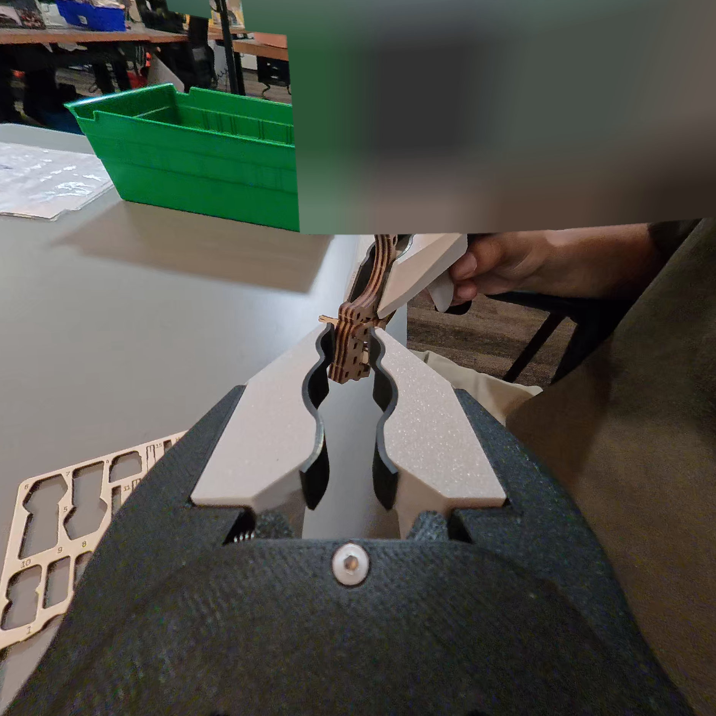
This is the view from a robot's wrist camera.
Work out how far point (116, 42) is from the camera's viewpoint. 74.5 inches.
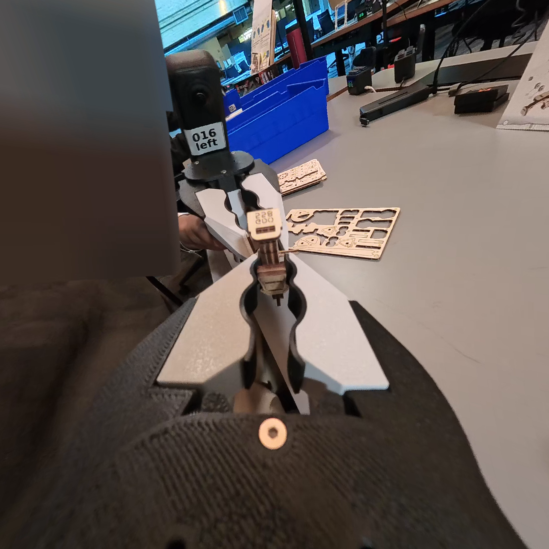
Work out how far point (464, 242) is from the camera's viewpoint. 8.9 inches.
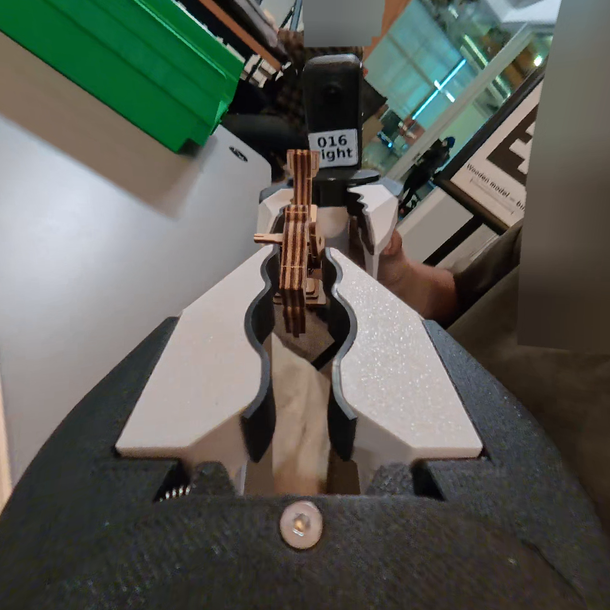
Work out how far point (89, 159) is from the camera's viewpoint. 11.1 inches.
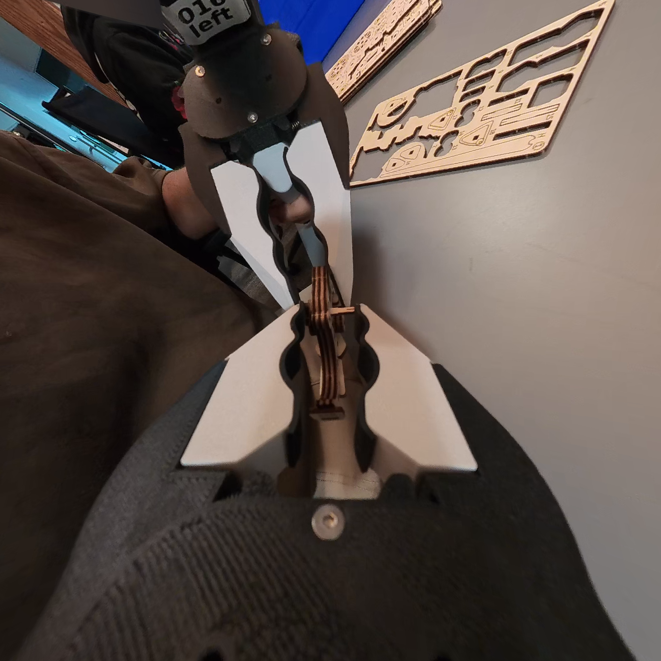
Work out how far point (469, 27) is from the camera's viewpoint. 8.6 inches.
